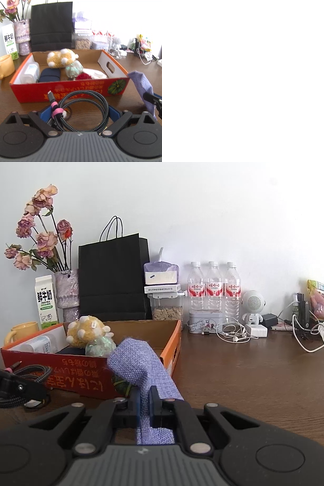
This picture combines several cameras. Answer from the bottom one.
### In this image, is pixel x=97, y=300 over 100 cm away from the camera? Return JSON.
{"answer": false}

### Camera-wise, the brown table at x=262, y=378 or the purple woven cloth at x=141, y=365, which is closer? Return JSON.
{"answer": "purple woven cloth"}

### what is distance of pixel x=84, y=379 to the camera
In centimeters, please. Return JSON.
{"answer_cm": 26}

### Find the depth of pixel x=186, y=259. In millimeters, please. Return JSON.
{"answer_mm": 685}

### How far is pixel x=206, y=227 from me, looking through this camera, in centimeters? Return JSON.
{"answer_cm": 64}

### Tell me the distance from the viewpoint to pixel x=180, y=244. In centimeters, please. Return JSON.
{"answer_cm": 68}

